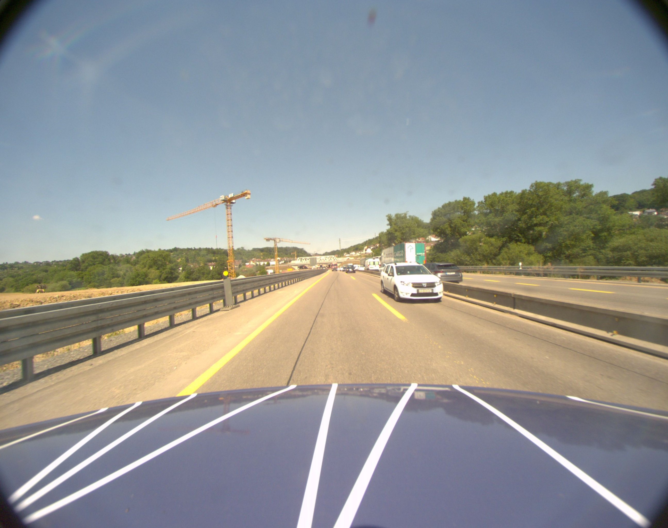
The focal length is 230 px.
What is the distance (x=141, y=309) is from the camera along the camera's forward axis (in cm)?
547

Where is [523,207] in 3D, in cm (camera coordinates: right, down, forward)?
(5797, -1818, 7227)

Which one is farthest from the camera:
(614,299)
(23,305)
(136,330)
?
(23,305)

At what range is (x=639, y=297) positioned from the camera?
868cm

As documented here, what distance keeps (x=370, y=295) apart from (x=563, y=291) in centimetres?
889

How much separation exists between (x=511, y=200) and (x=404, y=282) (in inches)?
3377

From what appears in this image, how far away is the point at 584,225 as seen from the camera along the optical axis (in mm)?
60461

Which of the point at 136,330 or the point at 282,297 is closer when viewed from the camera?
the point at 136,330

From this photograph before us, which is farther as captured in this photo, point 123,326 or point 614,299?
point 614,299

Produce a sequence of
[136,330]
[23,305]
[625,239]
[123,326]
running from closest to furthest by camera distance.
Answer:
[123,326] → [136,330] → [23,305] → [625,239]

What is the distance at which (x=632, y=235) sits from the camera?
55.8 meters

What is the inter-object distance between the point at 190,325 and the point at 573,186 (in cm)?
9985

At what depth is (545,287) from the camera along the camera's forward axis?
1239cm

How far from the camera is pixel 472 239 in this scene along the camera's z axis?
7408 centimetres

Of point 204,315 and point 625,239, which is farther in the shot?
point 625,239

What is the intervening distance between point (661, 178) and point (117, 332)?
11418cm

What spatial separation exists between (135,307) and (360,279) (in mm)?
18367

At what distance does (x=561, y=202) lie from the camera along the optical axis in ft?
212

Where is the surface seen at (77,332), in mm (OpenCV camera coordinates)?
(-4526, 1159, 4121)

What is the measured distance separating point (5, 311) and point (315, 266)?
34.0m

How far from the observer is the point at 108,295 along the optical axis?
40.7 ft

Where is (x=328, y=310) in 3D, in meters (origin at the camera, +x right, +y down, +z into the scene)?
(-0.24, 1.58, 8.53)

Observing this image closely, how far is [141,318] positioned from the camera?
542cm
